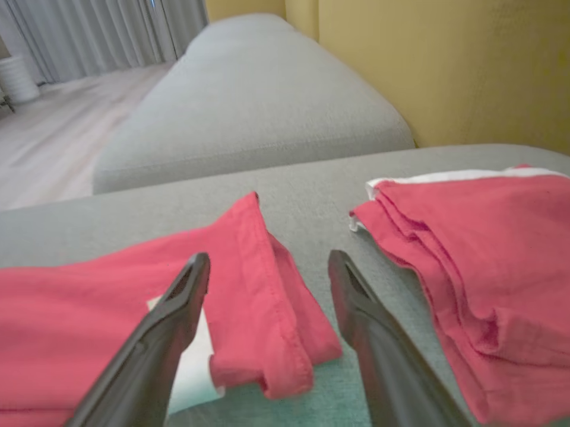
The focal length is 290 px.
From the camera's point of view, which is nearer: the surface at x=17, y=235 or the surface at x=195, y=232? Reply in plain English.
The surface at x=195, y=232 is nearer.
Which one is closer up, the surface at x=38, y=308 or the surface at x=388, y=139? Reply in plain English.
The surface at x=38, y=308 sits closer.
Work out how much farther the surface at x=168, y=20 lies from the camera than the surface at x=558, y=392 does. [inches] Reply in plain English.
112.4 inches more distance.
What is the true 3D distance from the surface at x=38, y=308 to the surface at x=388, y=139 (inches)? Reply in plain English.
roughly 18.7 inches
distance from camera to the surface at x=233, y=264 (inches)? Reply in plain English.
Maybe 6.3 inches.
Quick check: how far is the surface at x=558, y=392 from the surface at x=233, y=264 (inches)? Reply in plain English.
Roughly 5.9 inches.
